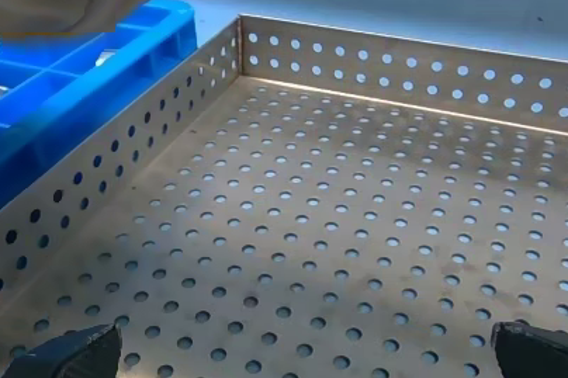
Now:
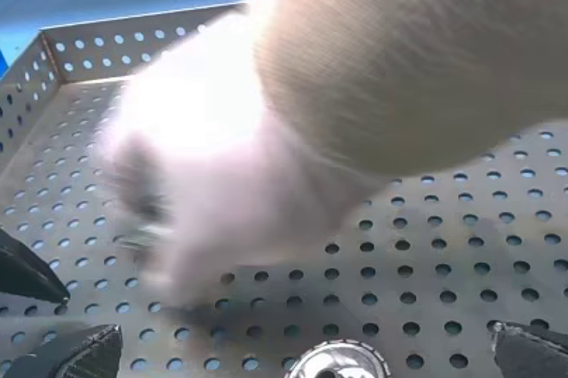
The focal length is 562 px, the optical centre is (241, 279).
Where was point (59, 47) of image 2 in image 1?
[252, 37]
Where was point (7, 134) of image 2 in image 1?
[175, 116]
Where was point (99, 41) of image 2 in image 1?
[295, 43]
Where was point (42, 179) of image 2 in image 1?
[197, 177]
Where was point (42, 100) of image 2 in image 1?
[217, 88]
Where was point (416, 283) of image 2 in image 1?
out of view
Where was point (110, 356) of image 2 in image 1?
on the gripper
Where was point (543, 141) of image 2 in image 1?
out of view
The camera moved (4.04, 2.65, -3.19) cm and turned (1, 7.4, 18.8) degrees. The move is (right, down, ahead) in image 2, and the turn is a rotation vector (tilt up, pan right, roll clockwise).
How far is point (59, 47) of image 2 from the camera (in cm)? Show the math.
Same point in image 1: (252, 37)
Lens distortion: small
Corrected for the turn = (252, 37) rotated by (-1, -7.4, -18.8) degrees = (103, 66)
Shift in x = 103 - 59 = 44 px
Pixels from centre = 103 - 241 = -138 px
Depth = (focal length * move right - pixels from centre * move ahead) / shift = (562 * 4.04 - (-138) * (-3.19)) / 44 = (2270.48 - 440.22) / 44 = 1830.26 / 44 = 41.6 cm
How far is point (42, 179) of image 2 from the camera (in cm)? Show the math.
Same point in image 1: (197, 177)
Lens distortion: small
Corrected for the turn = (197, 177) rotated by (-1, -7.4, -18.8) degrees = (95, 217)
Shift in x = 95 - 42 = 53 px
Pixels from centre = 95 - 241 = -146 px
Depth = (focal length * move right - pixels from centre * move ahead) / shift = (562 * 4.04 - (-146) * (-3.19)) / 53 = (2270.48 - 465.74) / 53 = 1804.74 / 53 = 34.1 cm
